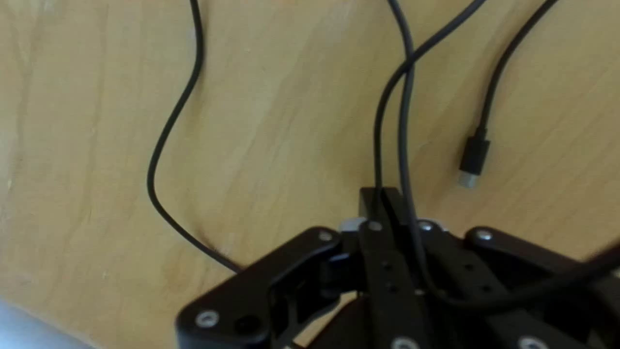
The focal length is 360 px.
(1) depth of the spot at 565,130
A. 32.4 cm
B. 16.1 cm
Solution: B.
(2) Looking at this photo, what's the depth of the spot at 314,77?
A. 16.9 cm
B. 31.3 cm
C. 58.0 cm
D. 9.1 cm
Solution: A.
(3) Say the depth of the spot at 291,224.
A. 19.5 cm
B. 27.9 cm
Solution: A.
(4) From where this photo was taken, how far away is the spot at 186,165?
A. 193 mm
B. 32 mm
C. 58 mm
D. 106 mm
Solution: A.
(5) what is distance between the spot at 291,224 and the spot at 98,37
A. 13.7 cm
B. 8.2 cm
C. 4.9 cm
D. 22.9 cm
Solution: A.
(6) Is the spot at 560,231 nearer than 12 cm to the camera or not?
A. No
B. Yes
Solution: A.
